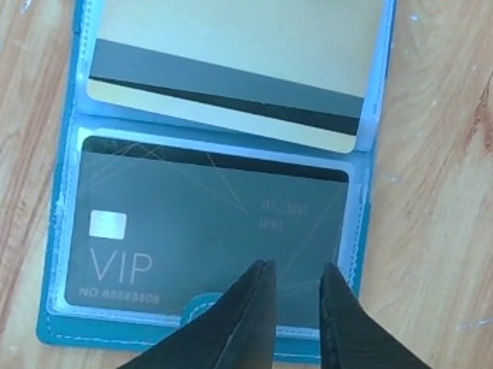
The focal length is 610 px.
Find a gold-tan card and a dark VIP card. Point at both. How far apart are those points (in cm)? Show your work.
Gold-tan card: pixel (237, 37), depth ≈ 19.2 cm
Dark VIP card: pixel (187, 214), depth ≈ 19.5 cm
Offset across the image ≈ 5.8 cm
Depth offset = 19.5 − 19.2 = 0.3 cm
Total distance = √(offset across the image² + depth offset²) = √(5.8² + 0.3²) = 5.8 cm
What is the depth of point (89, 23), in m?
0.18
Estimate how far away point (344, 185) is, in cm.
20.3
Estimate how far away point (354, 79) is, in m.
0.20
